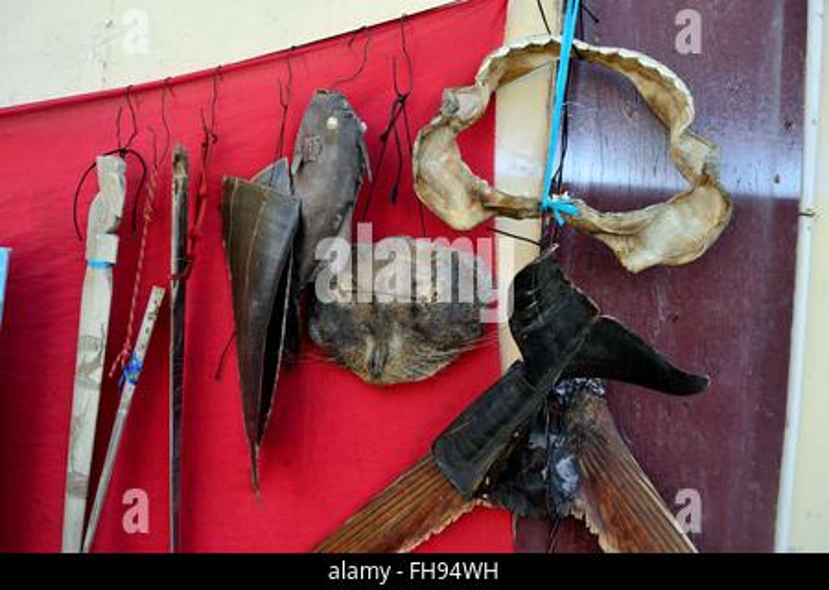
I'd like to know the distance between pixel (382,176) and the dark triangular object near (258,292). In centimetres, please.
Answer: Around 29cm, point to point.
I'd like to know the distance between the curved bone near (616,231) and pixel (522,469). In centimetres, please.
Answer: Around 40cm, point to point.
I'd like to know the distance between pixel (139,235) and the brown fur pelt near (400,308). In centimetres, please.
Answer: Around 51cm, point to point.
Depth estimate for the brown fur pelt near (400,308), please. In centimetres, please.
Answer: About 185cm.
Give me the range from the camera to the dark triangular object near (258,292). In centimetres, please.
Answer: The depth is 182cm.
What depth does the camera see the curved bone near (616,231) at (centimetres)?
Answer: The curved bone near (616,231) sits about 178cm away.
